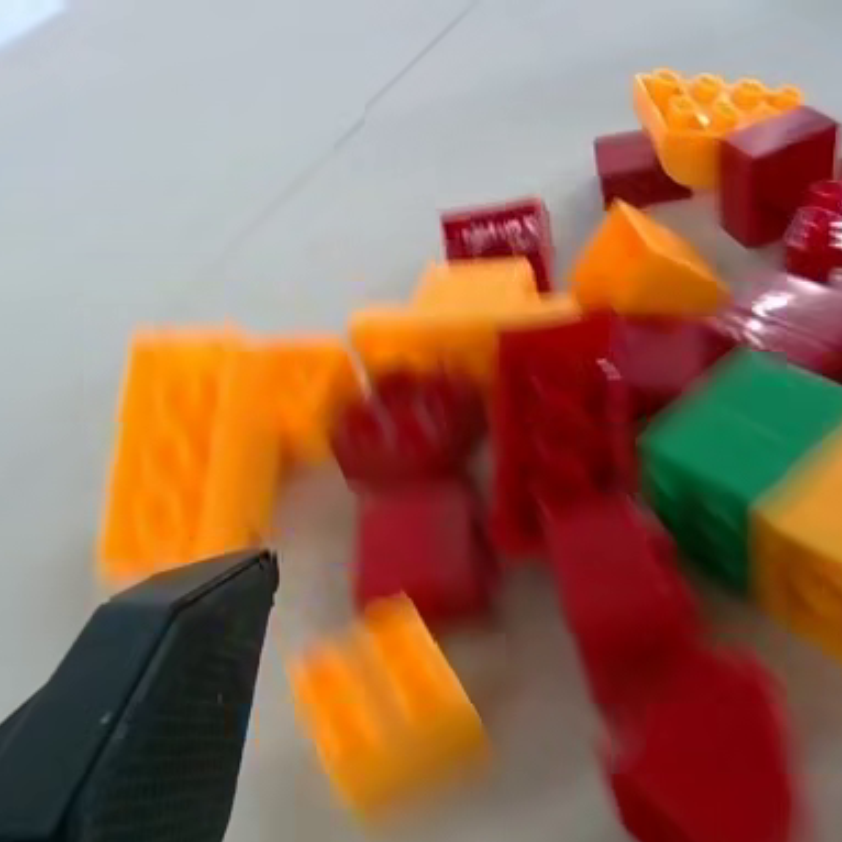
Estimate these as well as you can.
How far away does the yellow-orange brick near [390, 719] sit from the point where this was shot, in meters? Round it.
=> That's 0.16 m.
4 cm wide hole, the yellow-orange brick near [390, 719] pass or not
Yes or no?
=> Yes.
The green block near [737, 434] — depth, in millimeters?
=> Looks like 171 mm.
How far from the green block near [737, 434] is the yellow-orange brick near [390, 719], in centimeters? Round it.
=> The distance is about 9 cm.
